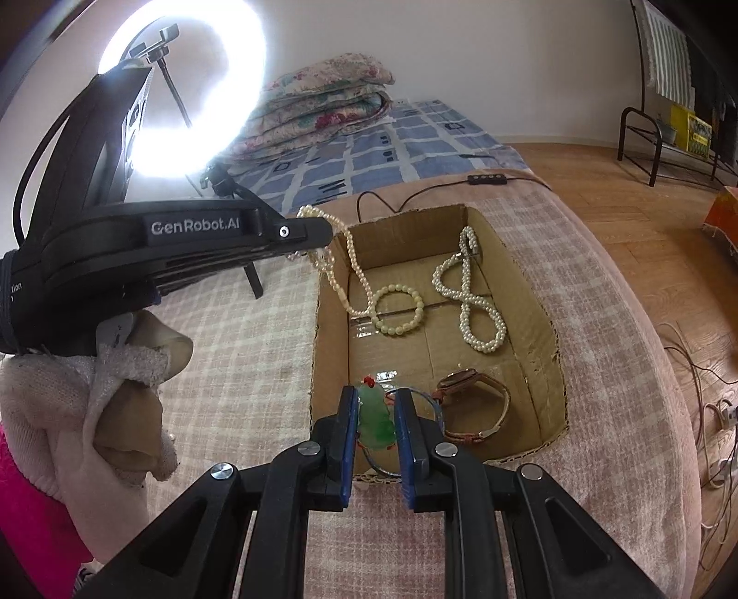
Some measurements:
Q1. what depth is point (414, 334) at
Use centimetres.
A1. 27.1 cm or so.

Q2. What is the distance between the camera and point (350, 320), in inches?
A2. Approximately 11.8 in.

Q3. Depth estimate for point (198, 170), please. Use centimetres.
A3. Depth: 28.9 cm.

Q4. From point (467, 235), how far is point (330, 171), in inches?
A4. About 20.6 in apart.

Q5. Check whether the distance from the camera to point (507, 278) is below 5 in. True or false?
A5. False.

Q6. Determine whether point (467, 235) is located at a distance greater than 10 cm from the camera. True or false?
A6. True.

